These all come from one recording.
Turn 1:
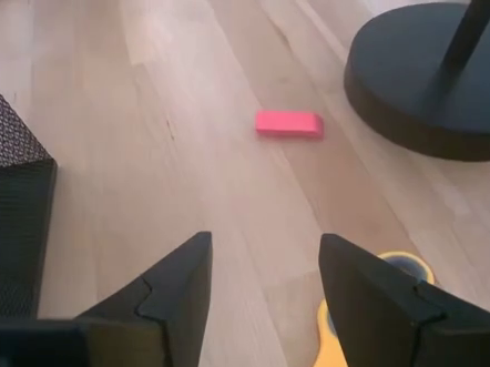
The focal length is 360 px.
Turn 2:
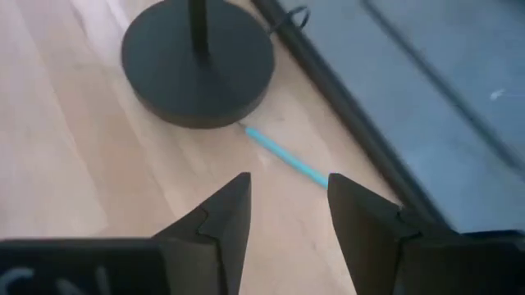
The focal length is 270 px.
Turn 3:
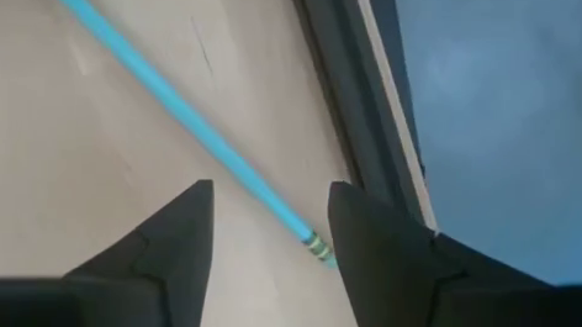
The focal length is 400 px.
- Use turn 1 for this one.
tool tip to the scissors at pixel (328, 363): 9.3 centimeters
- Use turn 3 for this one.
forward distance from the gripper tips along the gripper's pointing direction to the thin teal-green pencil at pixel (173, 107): 6.4 centimeters
